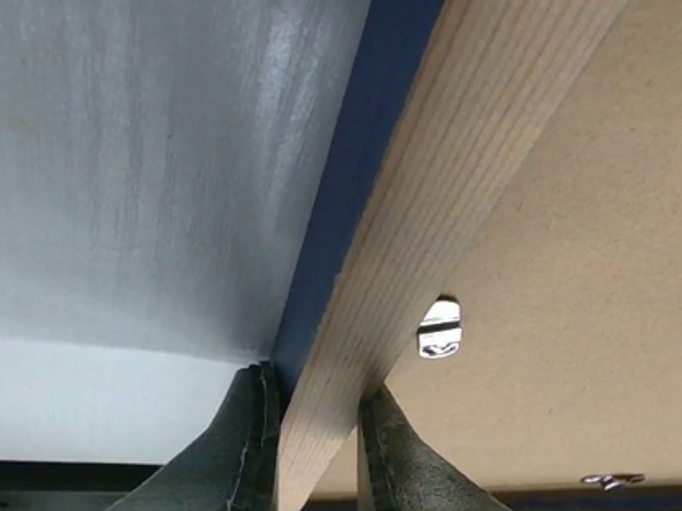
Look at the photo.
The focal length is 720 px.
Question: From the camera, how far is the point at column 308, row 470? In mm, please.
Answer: 156 mm

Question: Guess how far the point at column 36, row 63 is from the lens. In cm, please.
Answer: 8.9 cm

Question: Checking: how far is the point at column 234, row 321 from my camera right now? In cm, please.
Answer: 14.3 cm

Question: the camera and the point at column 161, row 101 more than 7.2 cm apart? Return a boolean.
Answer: true

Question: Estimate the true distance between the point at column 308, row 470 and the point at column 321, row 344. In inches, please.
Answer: 2.0 in

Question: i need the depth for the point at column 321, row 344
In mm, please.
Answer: 118 mm

